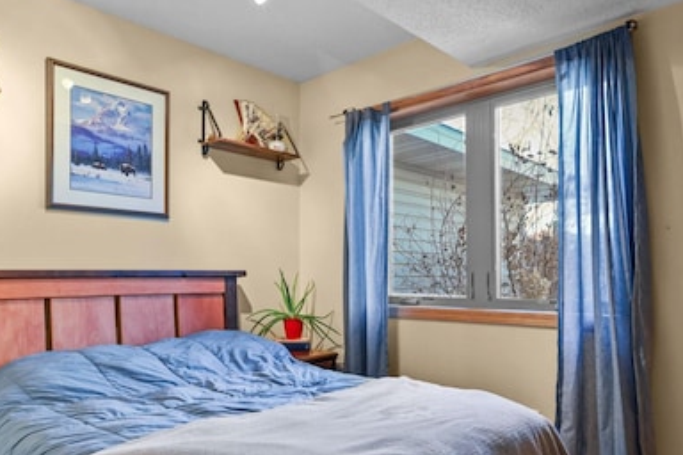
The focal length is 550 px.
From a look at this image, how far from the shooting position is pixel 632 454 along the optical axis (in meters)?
2.19

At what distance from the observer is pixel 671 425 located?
2.26 meters

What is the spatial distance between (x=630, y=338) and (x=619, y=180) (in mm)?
687

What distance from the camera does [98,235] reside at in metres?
3.01

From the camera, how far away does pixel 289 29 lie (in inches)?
130

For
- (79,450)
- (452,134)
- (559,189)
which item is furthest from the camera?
(452,134)

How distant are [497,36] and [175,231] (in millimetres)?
2081

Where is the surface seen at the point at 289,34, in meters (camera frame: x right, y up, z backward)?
(-0.30, 1.13, -3.38)

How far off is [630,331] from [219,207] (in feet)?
8.09

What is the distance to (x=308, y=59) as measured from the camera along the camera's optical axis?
372 cm

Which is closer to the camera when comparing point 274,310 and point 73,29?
point 73,29

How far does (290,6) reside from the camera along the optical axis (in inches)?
120

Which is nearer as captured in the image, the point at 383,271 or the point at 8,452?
the point at 8,452

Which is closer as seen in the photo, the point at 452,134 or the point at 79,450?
the point at 79,450

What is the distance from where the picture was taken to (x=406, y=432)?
152cm

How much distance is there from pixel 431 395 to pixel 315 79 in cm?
271

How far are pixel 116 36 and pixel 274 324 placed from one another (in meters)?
1.97

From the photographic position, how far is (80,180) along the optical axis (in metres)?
2.96

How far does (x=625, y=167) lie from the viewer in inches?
93.7

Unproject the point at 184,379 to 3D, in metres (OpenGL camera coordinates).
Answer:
(-0.71, -0.69, -2.45)

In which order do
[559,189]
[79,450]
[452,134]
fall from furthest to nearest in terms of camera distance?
1. [452,134]
2. [559,189]
3. [79,450]

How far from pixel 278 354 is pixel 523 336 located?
1.28m

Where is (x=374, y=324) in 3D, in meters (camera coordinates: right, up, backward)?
(0.20, -0.60, -3.29)
